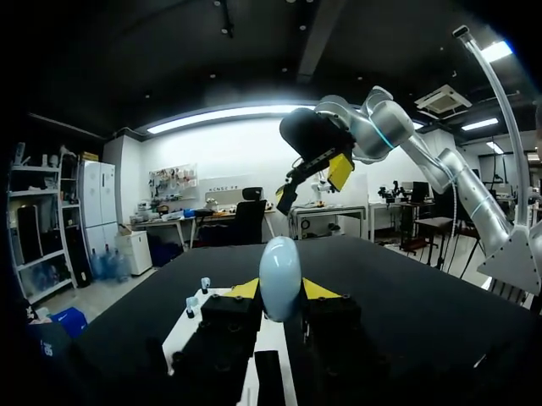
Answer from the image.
How far back from the lens is the case at <279, 276>? Round it.

About 0.1m from the camera.

From this vantage point, how far off is the spot at <306, 194>? Round it.

3.0m.

The spot at <151, 150>: how much farther than the spot at <366, 215>? Round it.

About 0.5m further away.

What depth does the camera see the spot at <155, 131> at? Round it.

The spot at <155, 131> sits about 2.5m away.

Can you tell how far the spot at <167, 134> is from the camera? Round it.

Depth: 2.9m.

How far does the spot at <260, 332> lie from the point of view of this shot? Round it.

0.2m, roughly.

Give me the depth of the spot at <371, 183>. Round it.

Looks like 3.2m.

